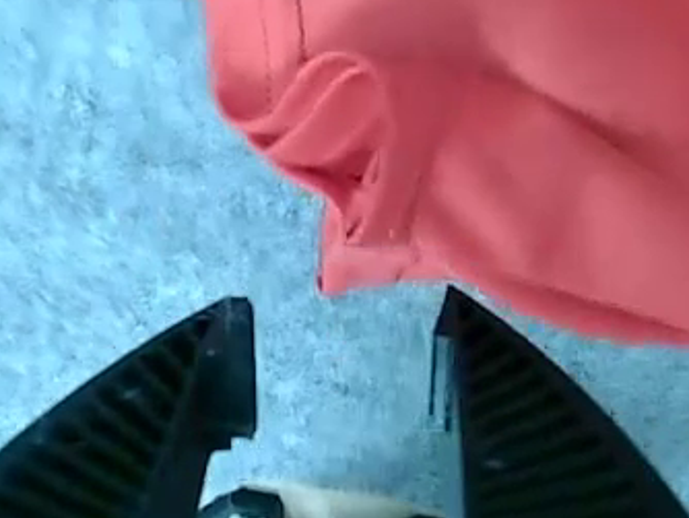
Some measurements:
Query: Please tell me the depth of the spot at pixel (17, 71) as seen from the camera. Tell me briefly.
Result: Seen from the camera, the spot at pixel (17, 71) lies at a depth of 18.5 cm.
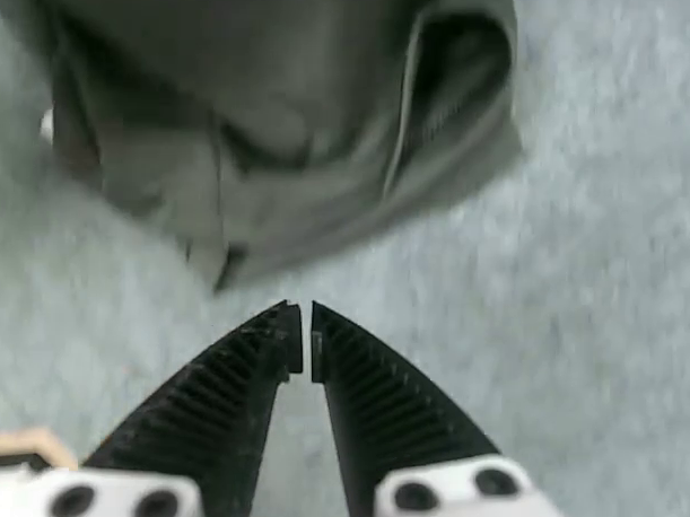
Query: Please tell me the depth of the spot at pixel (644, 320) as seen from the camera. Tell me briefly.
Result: Seen from the camera, the spot at pixel (644, 320) lies at a depth of 25.0 cm.
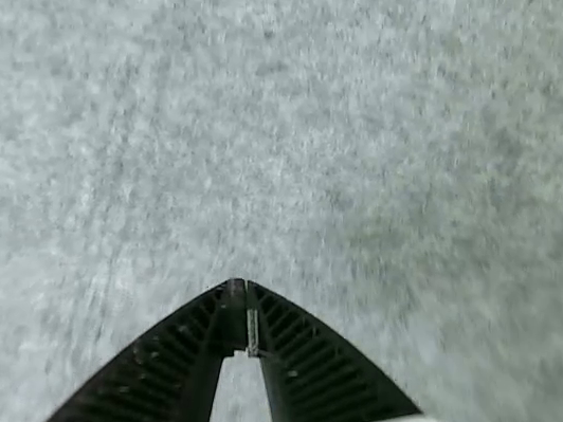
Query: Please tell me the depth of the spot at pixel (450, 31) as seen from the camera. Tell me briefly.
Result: Seen from the camera, the spot at pixel (450, 31) lies at a depth of 20.5 cm.
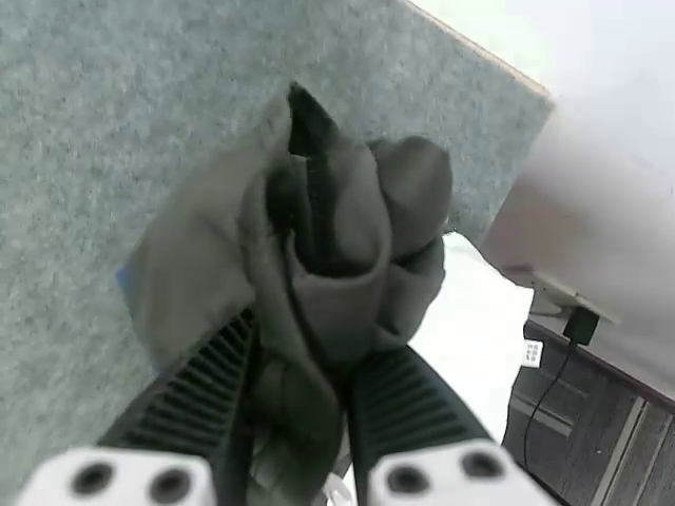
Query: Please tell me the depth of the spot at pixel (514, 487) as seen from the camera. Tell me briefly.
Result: Seen from the camera, the spot at pixel (514, 487) lies at a depth of 7.1 cm.
